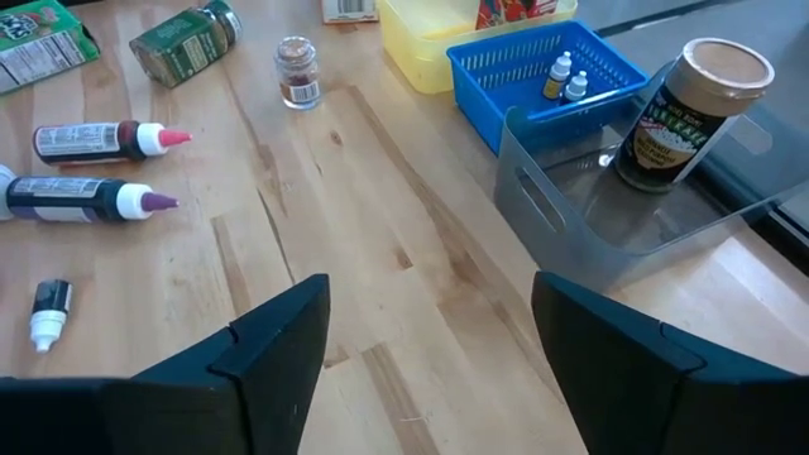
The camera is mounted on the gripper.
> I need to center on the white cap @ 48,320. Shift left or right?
Left
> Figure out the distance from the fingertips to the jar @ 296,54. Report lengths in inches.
13.3 in
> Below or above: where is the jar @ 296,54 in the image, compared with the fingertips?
Above
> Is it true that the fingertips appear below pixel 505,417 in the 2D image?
No
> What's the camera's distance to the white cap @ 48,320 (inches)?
10.5 in
